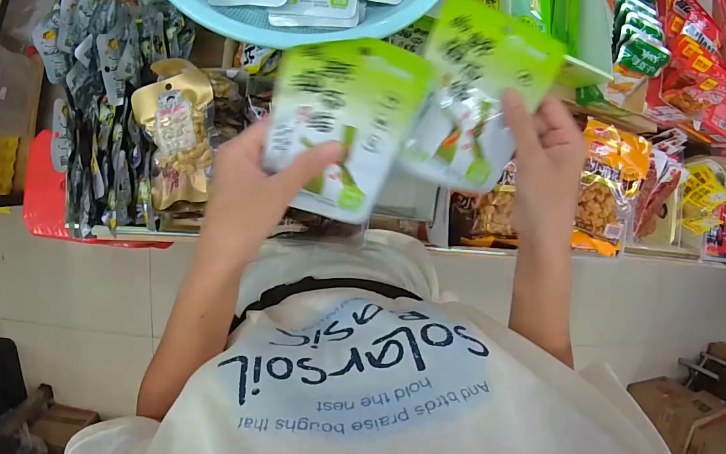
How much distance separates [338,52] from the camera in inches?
10.25

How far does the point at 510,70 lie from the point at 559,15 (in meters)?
0.20

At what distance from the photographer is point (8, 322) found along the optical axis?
1.25 meters

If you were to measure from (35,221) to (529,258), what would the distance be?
114.7cm

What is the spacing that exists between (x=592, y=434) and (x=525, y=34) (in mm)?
278

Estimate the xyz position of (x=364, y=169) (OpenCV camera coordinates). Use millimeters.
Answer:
(1, -46, 322)

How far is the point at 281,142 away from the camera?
0.30m

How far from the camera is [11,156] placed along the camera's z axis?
42.13 inches

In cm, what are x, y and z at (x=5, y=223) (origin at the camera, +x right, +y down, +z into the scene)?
(-148.4, -6.2, 121.9)

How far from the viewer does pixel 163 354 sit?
0.32 m

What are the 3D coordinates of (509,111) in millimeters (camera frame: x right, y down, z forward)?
(116, -93, 301)

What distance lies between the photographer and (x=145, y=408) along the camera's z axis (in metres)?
0.33

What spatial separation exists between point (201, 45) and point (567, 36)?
500 mm

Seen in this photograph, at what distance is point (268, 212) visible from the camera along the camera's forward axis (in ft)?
0.97

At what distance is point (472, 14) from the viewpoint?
0.882 ft

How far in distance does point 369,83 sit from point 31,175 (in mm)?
1074

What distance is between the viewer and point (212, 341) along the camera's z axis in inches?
12.41
